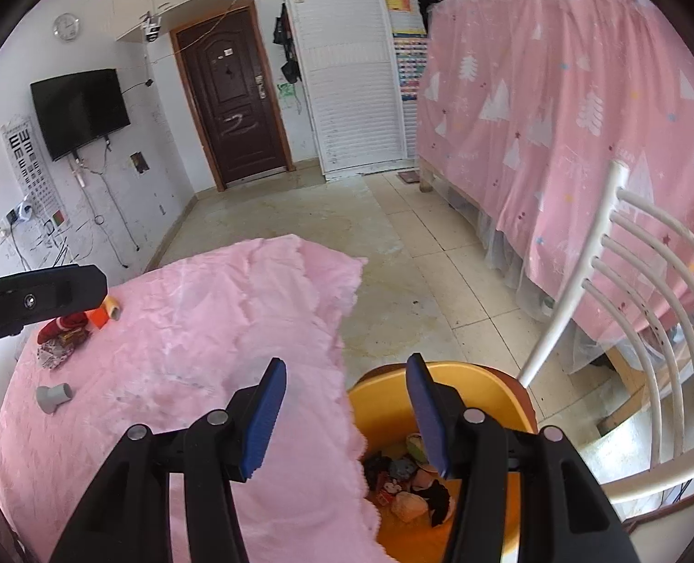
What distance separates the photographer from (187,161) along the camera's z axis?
8.251ft

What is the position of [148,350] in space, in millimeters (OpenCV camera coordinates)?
(-181, 61, 204)

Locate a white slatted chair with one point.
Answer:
[627,329]

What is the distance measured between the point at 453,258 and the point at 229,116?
257.3 centimetres

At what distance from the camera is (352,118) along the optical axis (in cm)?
210.8

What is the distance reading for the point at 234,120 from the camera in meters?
2.42

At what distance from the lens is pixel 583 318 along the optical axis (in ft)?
2.23

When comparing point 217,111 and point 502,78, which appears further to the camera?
point 217,111

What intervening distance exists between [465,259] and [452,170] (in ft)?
1.77

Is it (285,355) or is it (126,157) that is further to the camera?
(126,157)

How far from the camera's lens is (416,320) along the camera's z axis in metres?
1.15

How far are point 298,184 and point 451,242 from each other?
5.184ft

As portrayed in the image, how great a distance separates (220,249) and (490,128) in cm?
132.5

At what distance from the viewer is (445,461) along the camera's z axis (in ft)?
0.20

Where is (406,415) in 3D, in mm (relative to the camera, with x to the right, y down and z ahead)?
(80, 178, 341)

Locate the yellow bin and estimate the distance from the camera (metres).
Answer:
[484, 398], 0.272 metres

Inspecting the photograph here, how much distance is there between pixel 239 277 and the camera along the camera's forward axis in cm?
25.2

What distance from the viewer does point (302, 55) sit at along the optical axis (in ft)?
5.44

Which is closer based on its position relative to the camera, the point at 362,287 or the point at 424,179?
the point at 362,287

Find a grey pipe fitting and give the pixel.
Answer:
(54,395)
